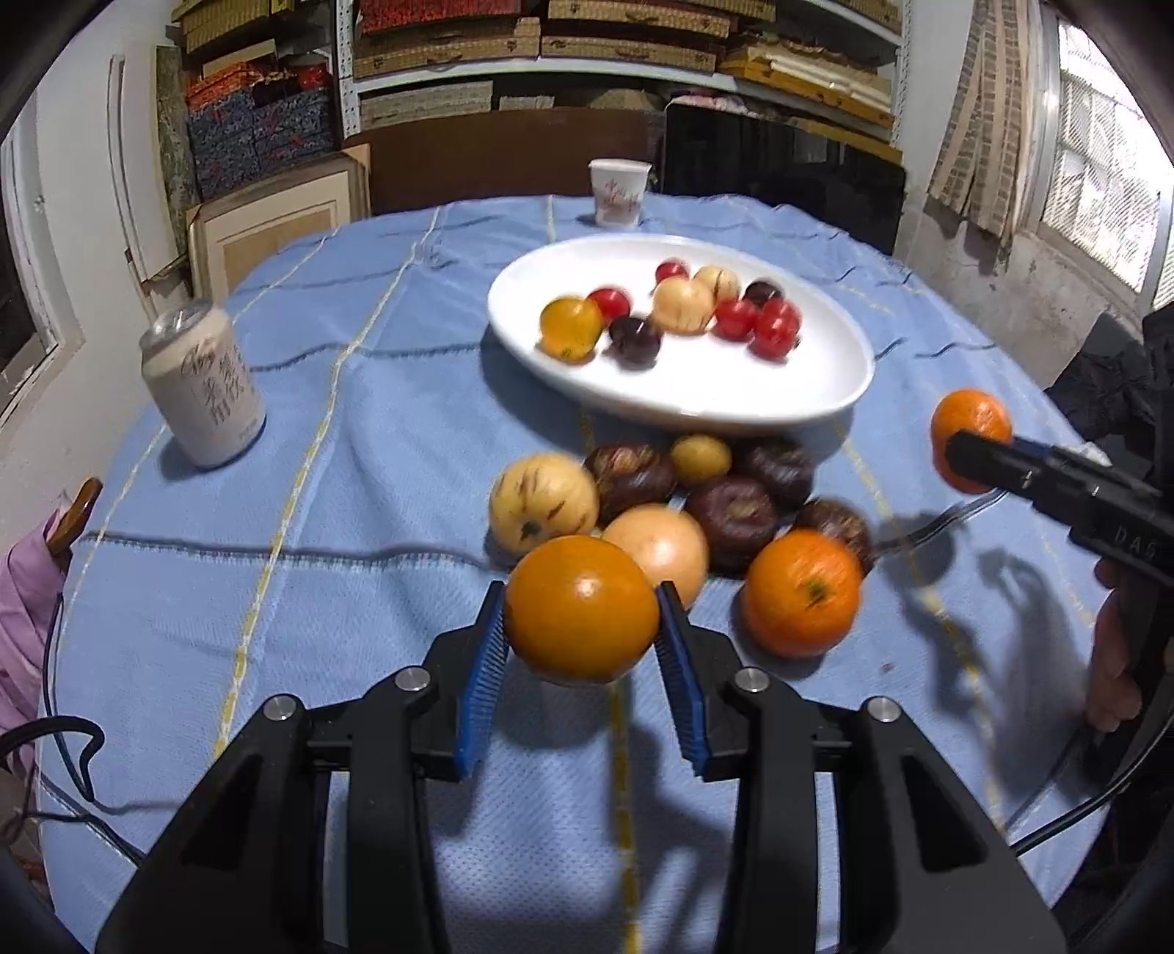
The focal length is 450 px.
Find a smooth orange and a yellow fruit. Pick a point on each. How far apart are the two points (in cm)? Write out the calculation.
Smooth orange: at (580, 604), depth ~ 9.5 cm
Yellow fruit: at (544, 498), depth ~ 16.0 cm
Offset across the image ~ 2.4 cm
Depth offset = 16.0 - 9.5 = 6.5 cm
Distance = sqrt(offset across the image**2 + depth offset**2) = sqrt(2.4**2 + 6.5**2) = 6.9 cm
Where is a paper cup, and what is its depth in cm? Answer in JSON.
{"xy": [617, 180], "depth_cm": 43.6}
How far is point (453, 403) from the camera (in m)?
0.246
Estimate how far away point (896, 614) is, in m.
0.161
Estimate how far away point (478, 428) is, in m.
0.233
